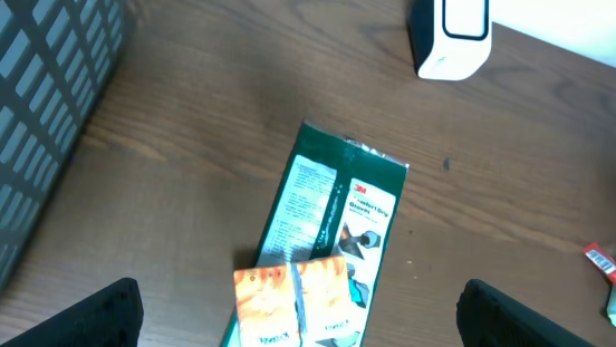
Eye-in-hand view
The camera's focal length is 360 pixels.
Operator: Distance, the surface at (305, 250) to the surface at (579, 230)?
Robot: 41 cm
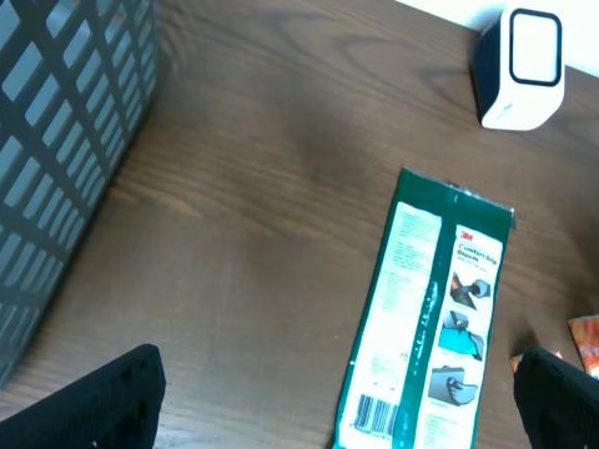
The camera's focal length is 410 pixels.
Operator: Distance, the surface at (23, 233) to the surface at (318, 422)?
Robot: 27 cm
